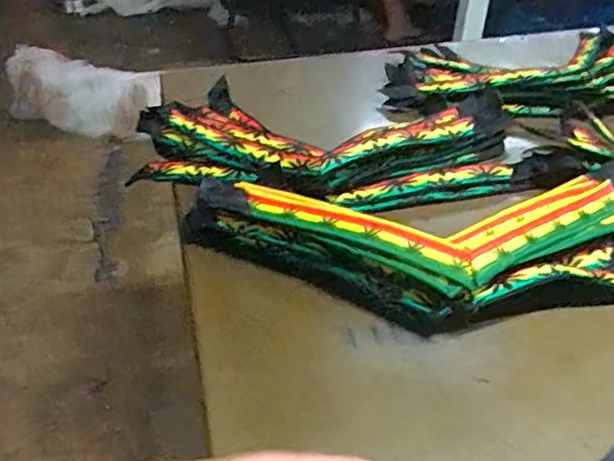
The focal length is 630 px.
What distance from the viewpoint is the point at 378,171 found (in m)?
0.553

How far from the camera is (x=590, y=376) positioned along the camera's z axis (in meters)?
0.417

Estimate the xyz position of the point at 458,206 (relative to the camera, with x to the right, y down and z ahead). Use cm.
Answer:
(13.1, -2.1, 54.5)

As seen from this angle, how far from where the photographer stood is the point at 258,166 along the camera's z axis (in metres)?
0.546

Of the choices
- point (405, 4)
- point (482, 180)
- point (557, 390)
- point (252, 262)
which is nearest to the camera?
point (557, 390)

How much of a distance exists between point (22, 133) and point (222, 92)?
5.771 feet

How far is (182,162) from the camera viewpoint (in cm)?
57.9

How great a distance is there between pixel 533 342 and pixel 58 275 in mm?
1292

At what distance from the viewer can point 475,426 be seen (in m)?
0.392

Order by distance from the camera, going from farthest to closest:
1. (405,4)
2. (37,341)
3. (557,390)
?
(405,4) > (37,341) > (557,390)

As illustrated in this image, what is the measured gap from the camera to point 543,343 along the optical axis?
1.430 ft

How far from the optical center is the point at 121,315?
1.459m

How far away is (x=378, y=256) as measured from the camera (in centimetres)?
43.6

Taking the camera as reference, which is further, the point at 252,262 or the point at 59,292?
the point at 59,292

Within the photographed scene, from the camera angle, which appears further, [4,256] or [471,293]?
[4,256]

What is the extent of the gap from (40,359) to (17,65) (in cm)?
93.2

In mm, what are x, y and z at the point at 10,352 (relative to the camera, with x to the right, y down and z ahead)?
(-664, 272, 1416)

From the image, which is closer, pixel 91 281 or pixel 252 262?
pixel 252 262

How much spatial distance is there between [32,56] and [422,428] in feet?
5.887

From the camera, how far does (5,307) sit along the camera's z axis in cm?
145.2

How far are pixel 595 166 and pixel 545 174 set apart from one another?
0.042 metres

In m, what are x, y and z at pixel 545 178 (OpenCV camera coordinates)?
(0.211, -0.046, 0.555)

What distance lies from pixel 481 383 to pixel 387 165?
217 mm
